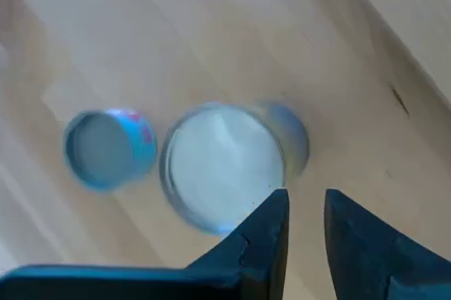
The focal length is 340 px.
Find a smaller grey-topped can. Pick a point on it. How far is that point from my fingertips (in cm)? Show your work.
Where the fingertips would meet: pixel (304, 203), depth ≈ 11.0 cm
Smaller grey-topped can: pixel (103, 149), depth ≈ 26.8 cm
Ahead = object depth - fingertip depth = 26.8 - 11.0 = 15.8 cm
Right of the fingertips ≈ -14.7 cm
Down from the fingertips ≈ -1.5 cm
Distance = √(ahead² + right² + down²) = √(15.8² + (-14.7)² + (-1.5)²) = 21.6 cm
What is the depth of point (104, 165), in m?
0.27
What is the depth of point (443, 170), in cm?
23.6
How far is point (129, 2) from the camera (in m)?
0.27
